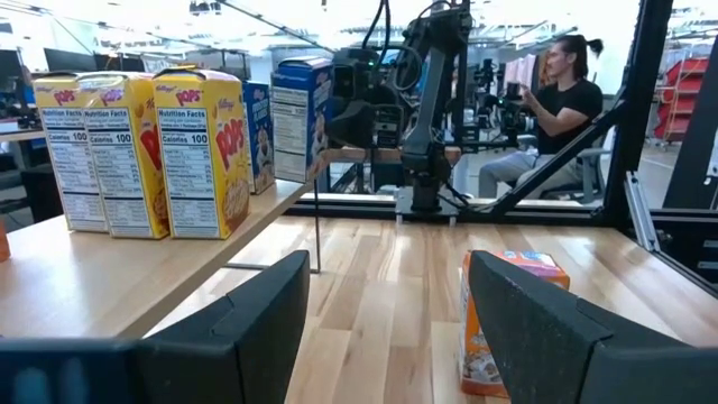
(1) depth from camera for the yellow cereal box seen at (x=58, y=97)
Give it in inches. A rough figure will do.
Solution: Looks like 10in.
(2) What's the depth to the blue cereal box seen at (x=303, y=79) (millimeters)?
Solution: The camera is 362mm from the blue cereal box seen at (x=303, y=79).
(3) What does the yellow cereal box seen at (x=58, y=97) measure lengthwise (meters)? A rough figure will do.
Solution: I'd guess 0.12m.
